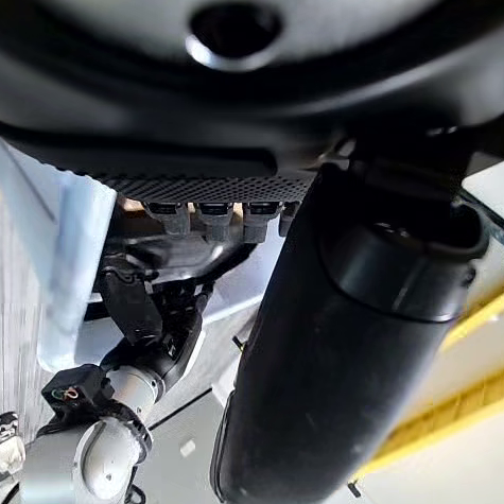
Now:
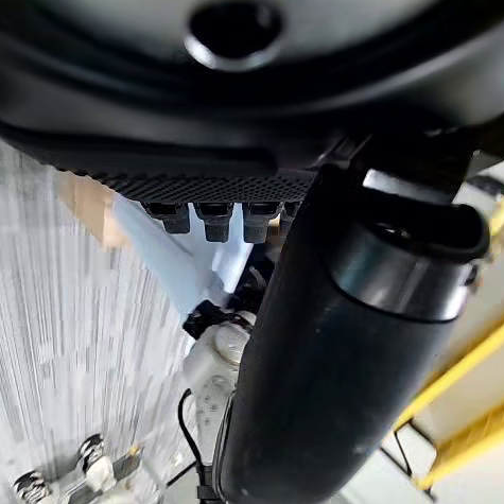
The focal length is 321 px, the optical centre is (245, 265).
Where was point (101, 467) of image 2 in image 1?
[10, 447]
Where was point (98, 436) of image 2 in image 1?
[10, 414]
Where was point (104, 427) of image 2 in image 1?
[19, 404]
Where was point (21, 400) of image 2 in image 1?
out of view
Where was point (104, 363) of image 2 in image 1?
[15, 337]
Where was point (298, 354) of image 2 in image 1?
on the gripper
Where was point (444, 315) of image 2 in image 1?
on the gripper
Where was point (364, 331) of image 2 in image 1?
on the gripper
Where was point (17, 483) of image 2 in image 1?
out of view
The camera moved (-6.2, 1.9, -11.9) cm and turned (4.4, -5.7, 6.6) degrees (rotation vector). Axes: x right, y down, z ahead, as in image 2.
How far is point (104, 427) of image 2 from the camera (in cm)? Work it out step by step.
Same point in image 1: (19, 404)
Lens distortion: small
Corrected for the turn = (19, 404) rotated by (-4.4, 5.7, -6.6) degrees = (74, 448)
Disparity in x = 74 − 104 = -30 px
Pixels from centre = 74 − 245 = -171 px
Depth = (focal length × move right − pixels from centre × move ahead) / disparity = (321 × (-6.2) − (-171) × (-11.9)) / (-30) = (-1990.2 − 2034.9) / (-30) = -4025.1 / (-30) = 134.2 cm
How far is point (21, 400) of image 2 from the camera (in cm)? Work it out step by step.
Same point in image 1: out of view, so can't triangulate
Estimated depth ≈ 93.0 cm
